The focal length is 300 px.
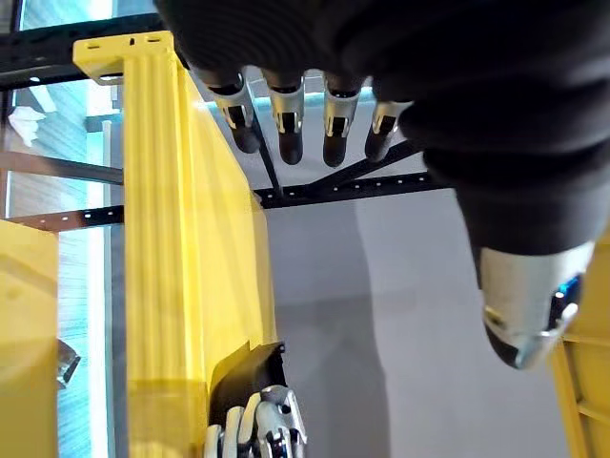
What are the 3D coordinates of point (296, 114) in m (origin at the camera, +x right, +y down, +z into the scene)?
(-0.009, -0.077, 0.174)

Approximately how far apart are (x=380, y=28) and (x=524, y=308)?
69 millimetres

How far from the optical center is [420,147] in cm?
6.1

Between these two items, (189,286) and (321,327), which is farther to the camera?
(321,327)

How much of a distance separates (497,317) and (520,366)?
0.093 feet

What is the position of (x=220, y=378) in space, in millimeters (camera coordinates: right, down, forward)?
(-84, 121, 274)

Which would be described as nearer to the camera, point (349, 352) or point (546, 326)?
point (546, 326)

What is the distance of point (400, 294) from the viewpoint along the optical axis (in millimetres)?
866

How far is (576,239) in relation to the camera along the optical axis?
0.185 ft

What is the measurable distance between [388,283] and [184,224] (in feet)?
2.34

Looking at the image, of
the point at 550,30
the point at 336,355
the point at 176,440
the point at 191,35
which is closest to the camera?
the point at 550,30

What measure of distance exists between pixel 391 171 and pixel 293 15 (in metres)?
0.79

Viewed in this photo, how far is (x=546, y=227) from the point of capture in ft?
0.18

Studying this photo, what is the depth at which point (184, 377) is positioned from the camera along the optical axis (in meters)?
0.23

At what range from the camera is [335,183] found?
69.7cm

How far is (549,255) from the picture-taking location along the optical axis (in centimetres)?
5.9

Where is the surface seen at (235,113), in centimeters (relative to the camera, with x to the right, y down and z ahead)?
(-4.1, -7.2, 16.3)

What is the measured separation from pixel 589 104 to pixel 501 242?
0.096ft

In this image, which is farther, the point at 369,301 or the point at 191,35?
the point at 369,301

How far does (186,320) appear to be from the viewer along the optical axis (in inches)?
9.33

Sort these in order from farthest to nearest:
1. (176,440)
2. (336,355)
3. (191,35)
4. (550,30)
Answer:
(336,355) → (176,440) → (191,35) → (550,30)

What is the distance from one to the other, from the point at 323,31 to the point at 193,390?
0.25 meters

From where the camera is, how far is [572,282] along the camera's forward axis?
6.5 cm
